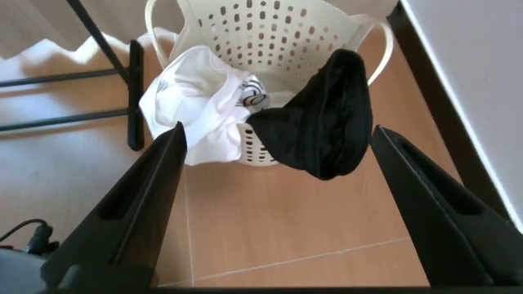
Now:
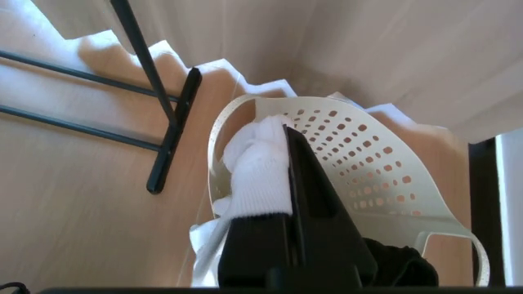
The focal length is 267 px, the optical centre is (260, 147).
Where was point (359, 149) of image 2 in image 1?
[286, 30]
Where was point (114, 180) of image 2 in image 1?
[98, 154]
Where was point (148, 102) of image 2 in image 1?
[104, 83]
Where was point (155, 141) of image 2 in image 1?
[122, 107]
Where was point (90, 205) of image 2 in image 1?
[84, 181]
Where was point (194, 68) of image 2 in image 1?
[132, 41]
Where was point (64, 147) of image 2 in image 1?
[41, 145]
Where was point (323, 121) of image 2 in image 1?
[246, 17]
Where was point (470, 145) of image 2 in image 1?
[388, 19]
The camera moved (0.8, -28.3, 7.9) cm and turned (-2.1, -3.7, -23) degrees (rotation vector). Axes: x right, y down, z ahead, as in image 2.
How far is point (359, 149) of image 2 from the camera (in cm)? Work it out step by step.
Same point in image 1: (286, 30)
Lens distortion: small
Corrected for the turn = (286, 30) rotated by (2.1, 3.7, 23) degrees = (351, 40)
Disparity in y = 40 - 149 = -109 px
Pixels from centre = 40 - 147 = -107 px
Depth = (focal length * move down - pixels from centre * move ahead) / disparity = (267 * (-28.3) - (-107) * 7.9) / (-109) = (-7556.1 - (-845.3)) / (-109) = -6710.8 / (-109) = 61.6 cm
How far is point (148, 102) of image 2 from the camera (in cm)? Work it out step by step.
Same point in image 1: (104, 83)
Lens distortion: small
Corrected for the turn = (104, 83) rotated by (2.1, 3.7, 23) degrees = (162, 23)
Disparity in y = 23 - 102 = -79 px
Pixels from centre = 23 - 147 = -124 px
Depth = (focal length * move down - pixels from centre * move ahead) / disparity = (267 * (-28.3) - (-124) * 7.9) / (-79) = (-7556.1 - (-979.6)) / (-79) = -6576.5 / (-79) = 83.2 cm
